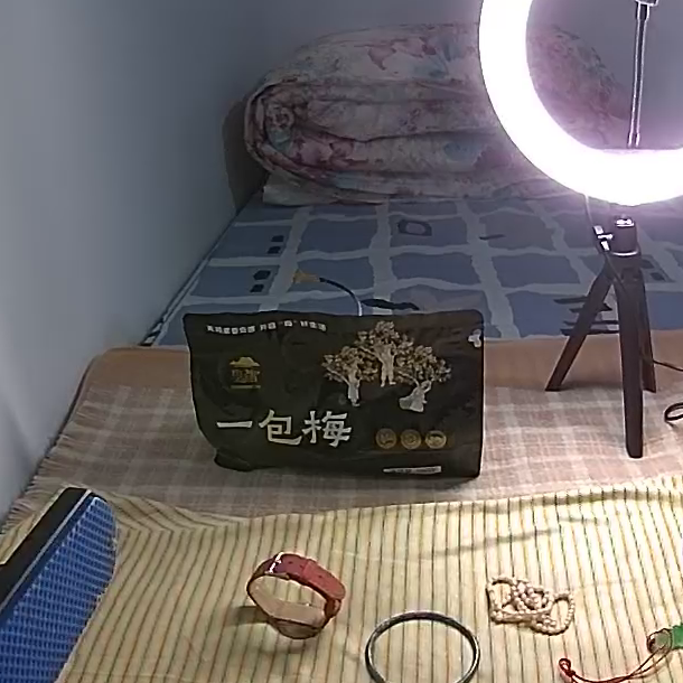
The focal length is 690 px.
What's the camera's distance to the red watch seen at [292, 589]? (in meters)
0.406 meters
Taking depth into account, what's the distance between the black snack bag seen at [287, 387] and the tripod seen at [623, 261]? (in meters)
0.301 meters
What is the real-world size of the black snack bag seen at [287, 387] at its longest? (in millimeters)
236 millimeters
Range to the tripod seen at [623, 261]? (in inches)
22.4 inches
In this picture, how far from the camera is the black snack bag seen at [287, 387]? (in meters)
0.547 meters
